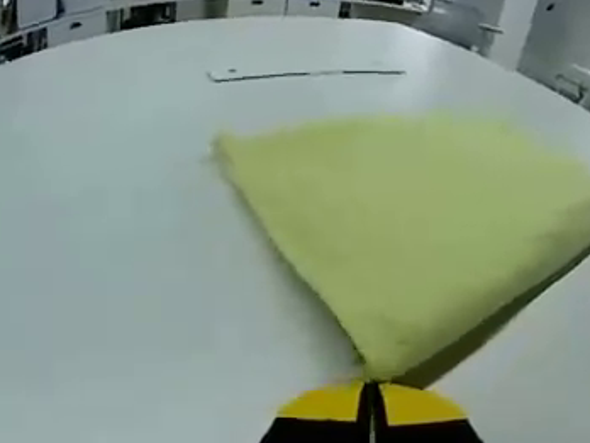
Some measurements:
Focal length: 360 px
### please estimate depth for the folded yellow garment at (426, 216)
20.5 centimeters, roughly.

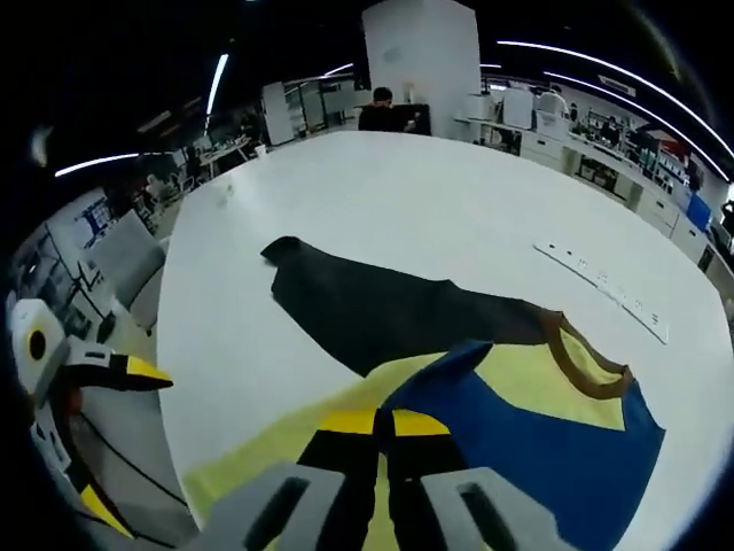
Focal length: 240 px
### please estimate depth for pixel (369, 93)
222.4 centimeters, roughly.

